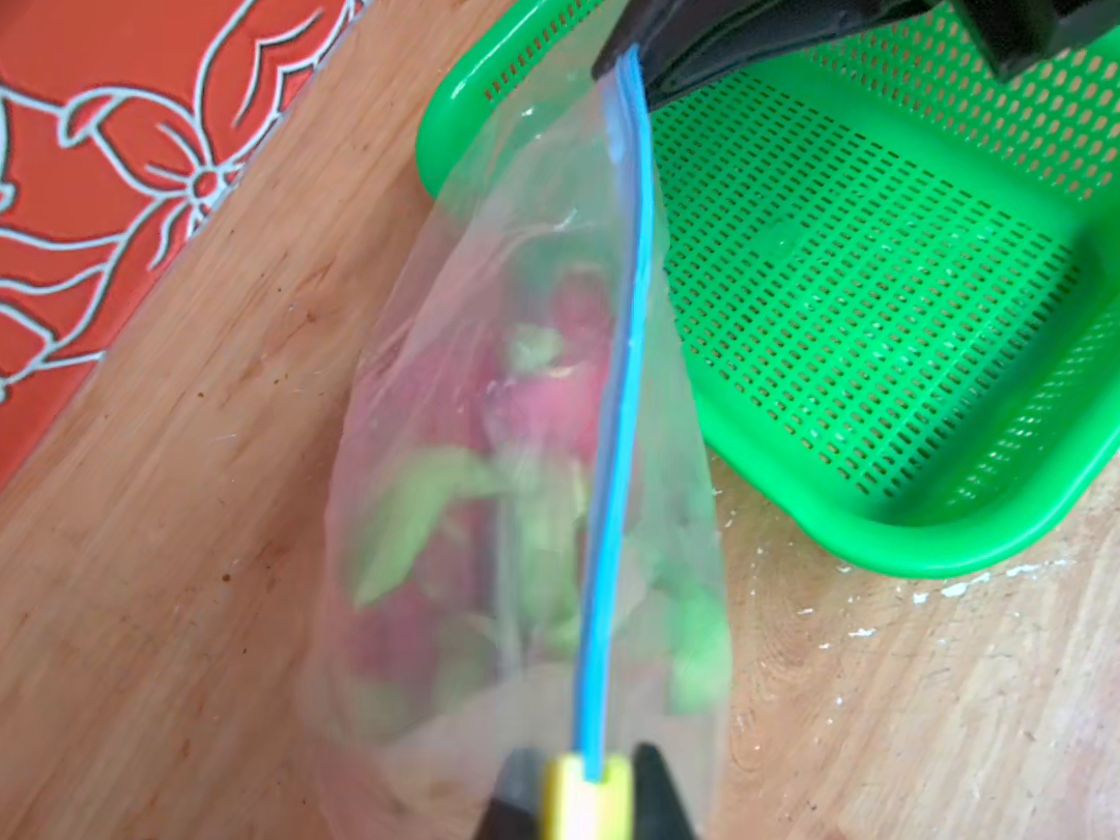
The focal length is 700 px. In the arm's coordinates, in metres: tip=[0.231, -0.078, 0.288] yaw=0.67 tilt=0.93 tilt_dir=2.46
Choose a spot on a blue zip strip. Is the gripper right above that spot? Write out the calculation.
Blue zip strip: pixel (628, 94)
Where the gripper would land: (576, 781)
Error right in the picture ≈ 0.011 m
Error up in the picture ≈ 0.117 m
Picture right, in the arm's axes = (cos(yaw), sin(yaw)) = (cos(0.67), sin(0.67)) = (0.784, 0.621)
Picture up, in the arm's axes = (-sin(yaw), cos(yaw)) = (-0.621, 0.784)
Move = error right × picture right + error up × picture up = 0.011 × (0.784, 0.621) + 0.117 × (-0.621, 0.784) = (-0.064, 0.099) m
New position = tip + move = (0.231, -0.078) + (-0.064, 0.099) = (0.167, 0.021) m
Distance to move = √((-0.064)² + 0.099²) = 0.118 m
Lined up (within 0.02 m)? 0.118 ≥ 0.02, so no
